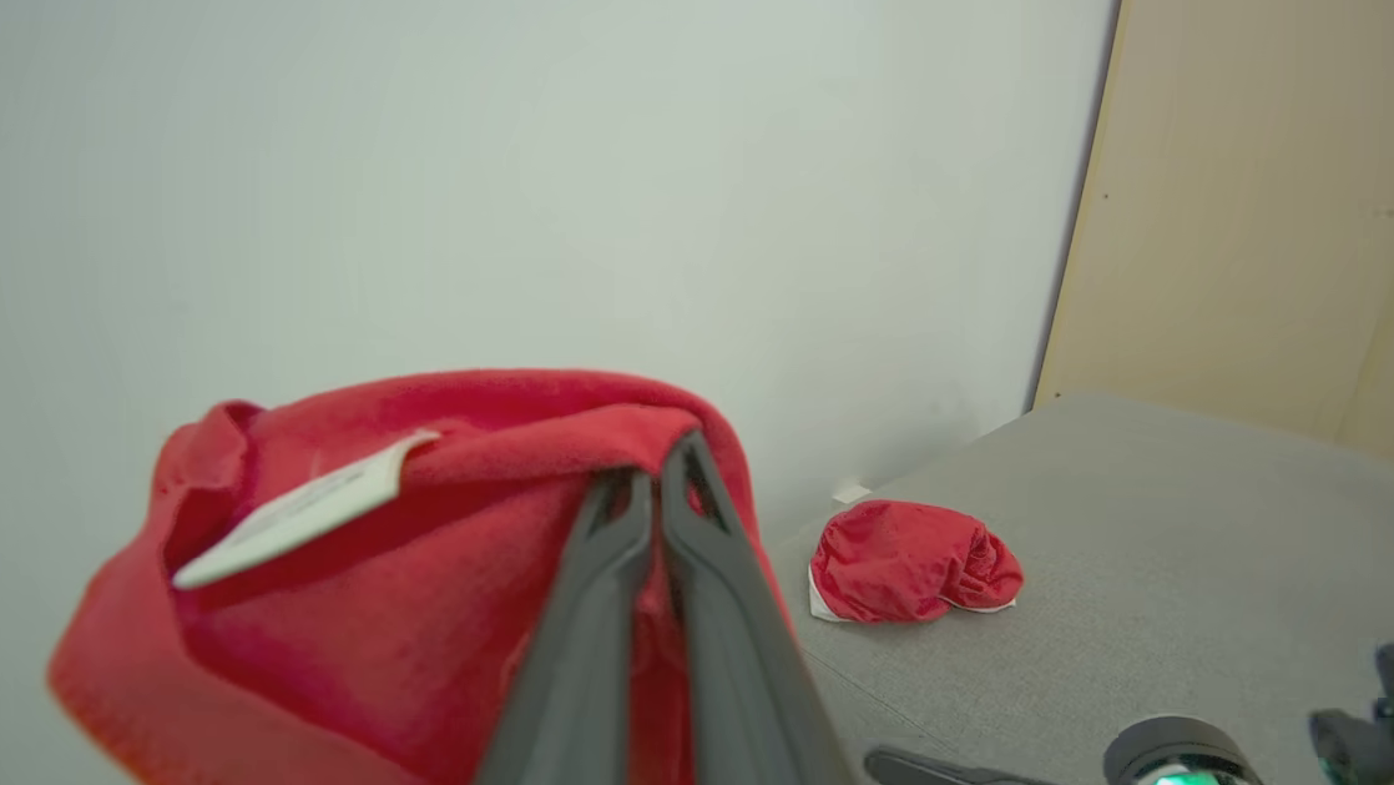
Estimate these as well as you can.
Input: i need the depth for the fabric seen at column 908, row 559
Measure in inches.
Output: 20.0 in
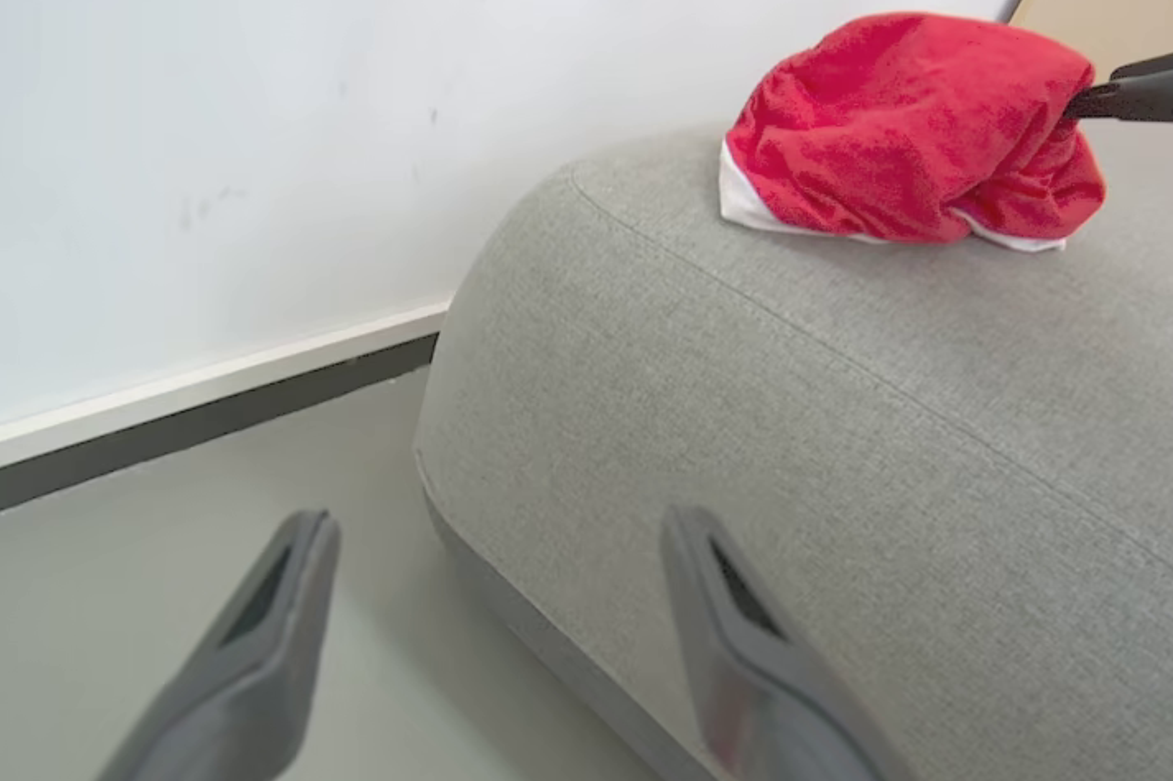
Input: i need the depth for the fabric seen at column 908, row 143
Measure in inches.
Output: 13.0 in
